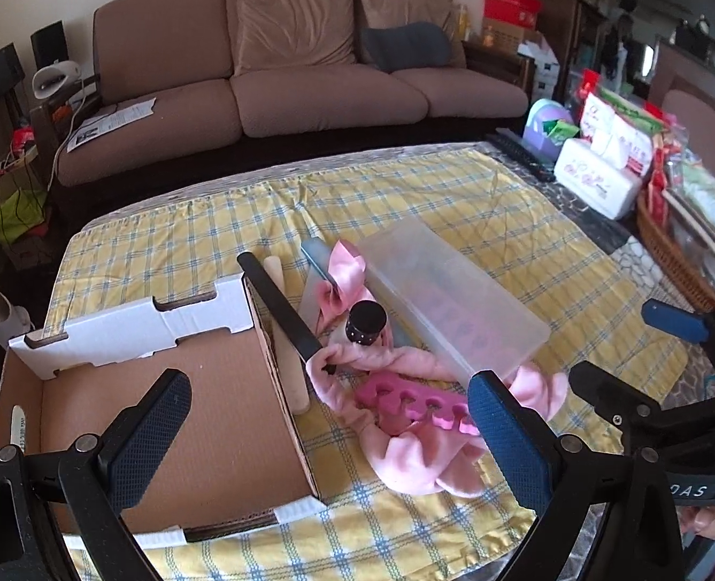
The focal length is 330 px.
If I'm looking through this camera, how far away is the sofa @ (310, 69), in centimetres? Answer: That's 104.7 cm.
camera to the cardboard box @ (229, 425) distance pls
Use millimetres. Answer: Depth: 223 mm.
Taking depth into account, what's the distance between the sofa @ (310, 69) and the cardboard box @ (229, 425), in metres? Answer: That's roughly 1.257 m.
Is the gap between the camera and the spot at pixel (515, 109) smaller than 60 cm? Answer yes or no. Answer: No.
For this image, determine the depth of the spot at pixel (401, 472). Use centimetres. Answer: I'd say 18.4 cm.
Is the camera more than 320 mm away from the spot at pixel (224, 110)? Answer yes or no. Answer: Yes.
